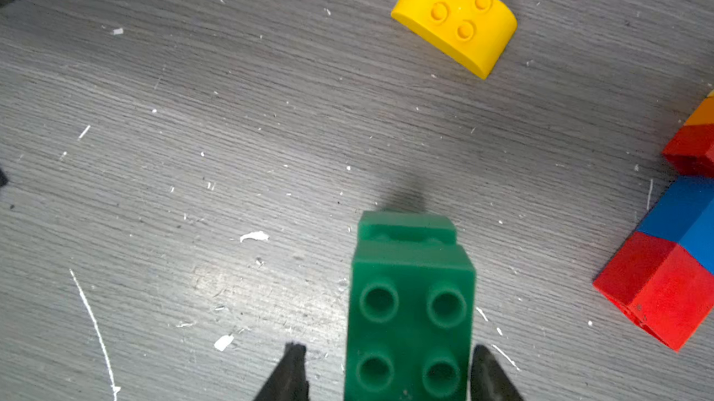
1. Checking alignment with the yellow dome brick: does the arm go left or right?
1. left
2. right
2.
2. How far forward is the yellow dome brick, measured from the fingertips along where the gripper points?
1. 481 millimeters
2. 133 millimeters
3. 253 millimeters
2.
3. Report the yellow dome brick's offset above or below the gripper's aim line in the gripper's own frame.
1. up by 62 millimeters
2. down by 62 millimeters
1.
